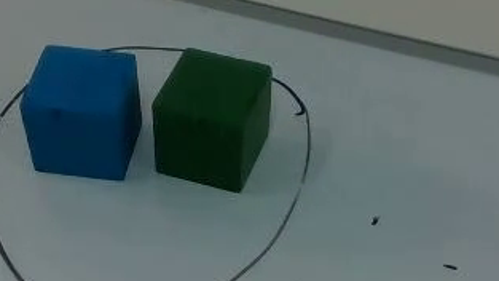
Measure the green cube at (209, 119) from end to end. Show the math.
True span ≈ 6.7 cm
Opposite edges: (196, 181), (224, 56)
Span in pixels = √((224 − 196)² + (181 − 56)²) = 128 px
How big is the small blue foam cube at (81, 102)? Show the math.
True span ≈ 6.5 cm
Opposite edges: (74, 174), (87, 50)
Span in pixels = √((87 − 74)² + (174 − 50)²) = 125 px
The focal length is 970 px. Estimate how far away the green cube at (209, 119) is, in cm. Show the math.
Depth = focal length × true span / span in pixels = 970 × 6.7 / 128 = 50.8 cm
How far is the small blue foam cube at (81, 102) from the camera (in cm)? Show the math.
Depth = focal length × true span / span in pixels = 970 × 6.5 / 125 = 50.4 cm
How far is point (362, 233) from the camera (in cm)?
49.6
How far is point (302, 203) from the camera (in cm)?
51.1
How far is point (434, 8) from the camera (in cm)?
62.9
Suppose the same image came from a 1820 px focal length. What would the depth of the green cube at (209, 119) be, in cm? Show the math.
Depth = focal length × true span / span in pixels = 1820 × 6.7 / 128 = 95.3 cm
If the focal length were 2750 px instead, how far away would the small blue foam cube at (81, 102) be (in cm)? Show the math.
Depth = focal length × true span / span in pixels = 2750 × 6.5 / 125 = 143.0 cm
